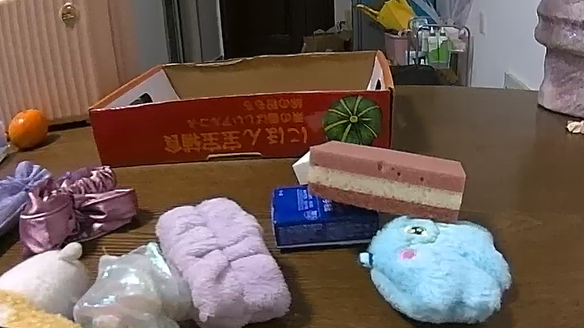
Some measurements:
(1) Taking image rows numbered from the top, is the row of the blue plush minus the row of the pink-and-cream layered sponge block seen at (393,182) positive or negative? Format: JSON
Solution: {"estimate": "positive"}
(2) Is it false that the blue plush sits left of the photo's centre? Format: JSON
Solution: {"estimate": "yes"}
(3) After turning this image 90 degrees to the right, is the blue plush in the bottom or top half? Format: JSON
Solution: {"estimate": "bottom"}
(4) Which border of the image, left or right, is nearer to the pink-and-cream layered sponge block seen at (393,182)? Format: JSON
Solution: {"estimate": "right"}
